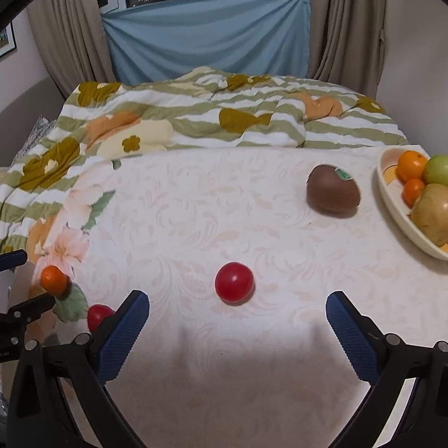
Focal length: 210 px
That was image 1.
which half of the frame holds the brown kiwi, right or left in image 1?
right

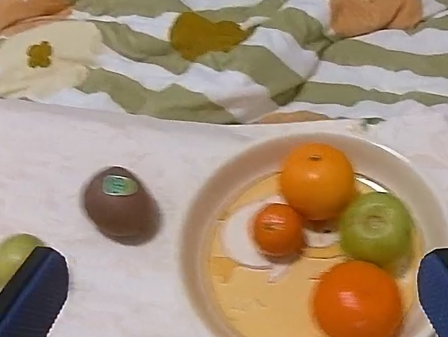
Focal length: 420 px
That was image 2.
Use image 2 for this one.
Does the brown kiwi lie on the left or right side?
left

